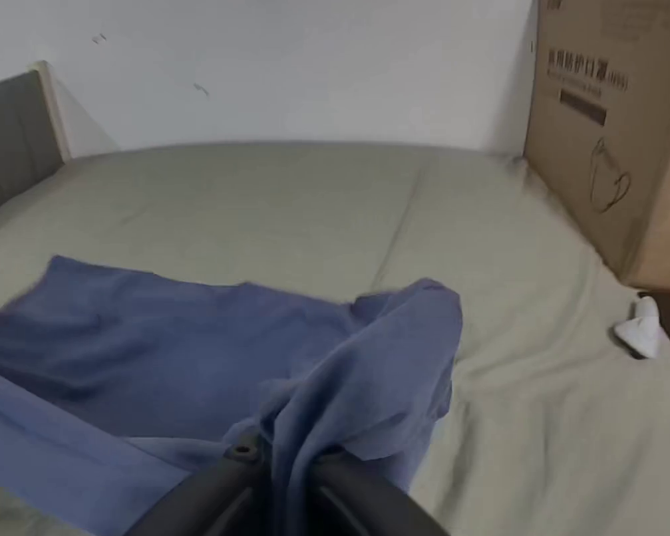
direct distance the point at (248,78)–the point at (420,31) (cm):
48.3
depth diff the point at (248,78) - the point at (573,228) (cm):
31.4
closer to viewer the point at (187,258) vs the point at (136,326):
point at (136,326)
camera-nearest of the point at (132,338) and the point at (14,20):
point at (132,338)
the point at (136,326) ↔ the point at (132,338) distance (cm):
2.2
